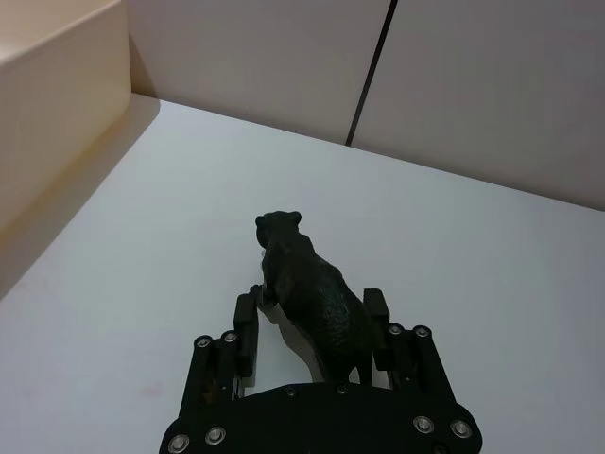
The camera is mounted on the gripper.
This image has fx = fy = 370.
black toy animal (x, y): 308,283
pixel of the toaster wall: Can't see any toaster wall
